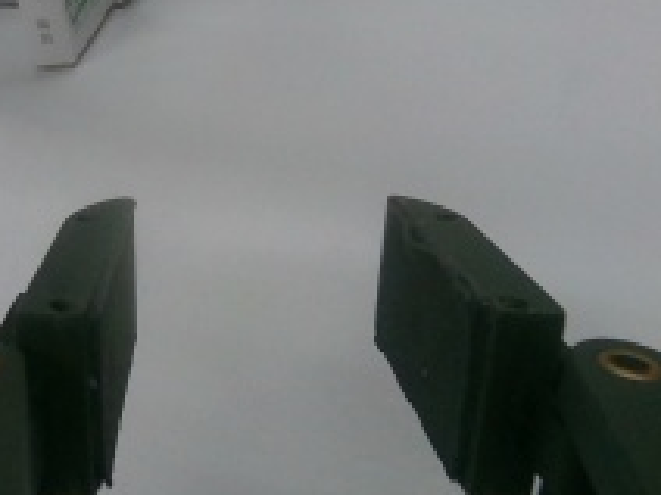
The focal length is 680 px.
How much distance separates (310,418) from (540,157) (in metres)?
0.109

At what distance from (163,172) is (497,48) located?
12.7cm

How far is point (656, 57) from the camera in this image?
246 mm

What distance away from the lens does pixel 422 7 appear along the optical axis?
27.0 cm

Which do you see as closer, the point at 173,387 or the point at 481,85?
the point at 173,387

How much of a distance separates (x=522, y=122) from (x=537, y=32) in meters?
0.052

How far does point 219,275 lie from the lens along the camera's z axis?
18.3 cm

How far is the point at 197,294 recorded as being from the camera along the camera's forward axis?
7.04 inches

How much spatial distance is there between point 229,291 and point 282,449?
0.150ft

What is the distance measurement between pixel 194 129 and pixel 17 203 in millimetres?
63

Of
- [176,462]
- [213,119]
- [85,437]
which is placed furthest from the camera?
[213,119]

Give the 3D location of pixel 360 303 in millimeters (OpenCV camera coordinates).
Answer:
(7, 14, 178)

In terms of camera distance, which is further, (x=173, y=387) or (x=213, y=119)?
(x=213, y=119)

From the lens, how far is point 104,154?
216mm

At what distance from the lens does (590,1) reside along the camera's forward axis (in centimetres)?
27.0

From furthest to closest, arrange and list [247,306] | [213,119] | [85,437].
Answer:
[213,119] → [247,306] → [85,437]

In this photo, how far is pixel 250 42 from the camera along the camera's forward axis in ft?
0.845

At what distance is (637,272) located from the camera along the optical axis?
0.610 feet

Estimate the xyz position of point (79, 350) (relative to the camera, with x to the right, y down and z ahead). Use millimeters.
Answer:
(-27, 11, 70)

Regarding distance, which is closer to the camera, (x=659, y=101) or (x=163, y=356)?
(x=163, y=356)

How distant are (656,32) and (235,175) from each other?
0.158 m

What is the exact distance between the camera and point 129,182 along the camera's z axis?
207 mm

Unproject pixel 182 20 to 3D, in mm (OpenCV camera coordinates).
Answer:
(-61, -94, 270)
